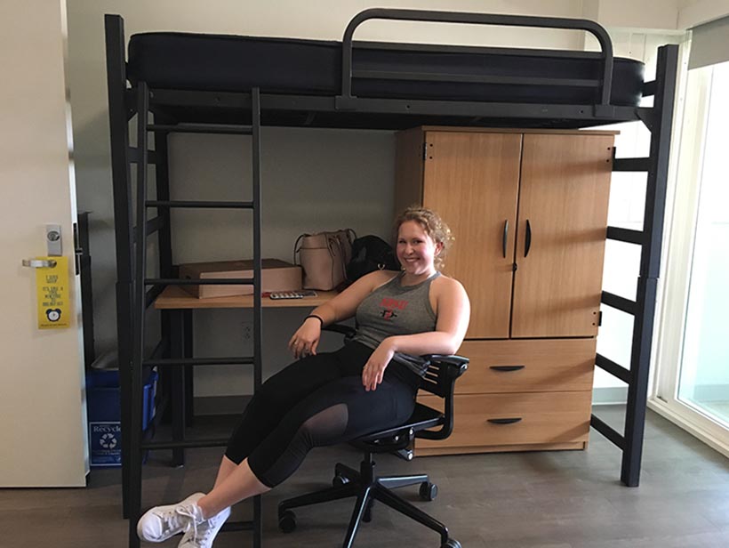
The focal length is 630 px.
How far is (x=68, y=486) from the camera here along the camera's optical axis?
2656 millimetres

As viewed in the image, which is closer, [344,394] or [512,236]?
[344,394]

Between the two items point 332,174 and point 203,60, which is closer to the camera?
point 203,60

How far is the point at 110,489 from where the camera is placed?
8.77 feet

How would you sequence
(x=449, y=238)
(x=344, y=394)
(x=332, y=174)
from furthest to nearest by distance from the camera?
(x=332, y=174) > (x=449, y=238) > (x=344, y=394)

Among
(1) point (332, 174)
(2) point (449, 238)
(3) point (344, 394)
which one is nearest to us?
(3) point (344, 394)

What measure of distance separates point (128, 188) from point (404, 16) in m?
1.19

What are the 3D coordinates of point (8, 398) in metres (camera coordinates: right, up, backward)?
(-1.46, -0.51, -2.57)

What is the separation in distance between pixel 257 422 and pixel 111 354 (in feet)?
4.11

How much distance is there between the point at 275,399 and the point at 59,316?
100 centimetres

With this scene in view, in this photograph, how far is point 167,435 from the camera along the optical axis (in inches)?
125

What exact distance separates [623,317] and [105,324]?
2.91m

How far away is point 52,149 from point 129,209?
438 millimetres

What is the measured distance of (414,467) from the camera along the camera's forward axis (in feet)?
9.60

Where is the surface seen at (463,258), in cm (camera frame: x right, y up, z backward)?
(46, 7, -288)

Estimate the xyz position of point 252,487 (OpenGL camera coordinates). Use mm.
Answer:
(-357, -681, -2002)

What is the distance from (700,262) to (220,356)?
108 inches

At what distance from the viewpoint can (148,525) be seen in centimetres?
200

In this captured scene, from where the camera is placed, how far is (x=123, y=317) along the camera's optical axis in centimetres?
241

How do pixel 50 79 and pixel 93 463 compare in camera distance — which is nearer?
pixel 50 79

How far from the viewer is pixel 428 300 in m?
2.37

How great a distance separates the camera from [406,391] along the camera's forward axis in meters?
2.25

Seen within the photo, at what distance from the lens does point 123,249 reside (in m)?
2.36
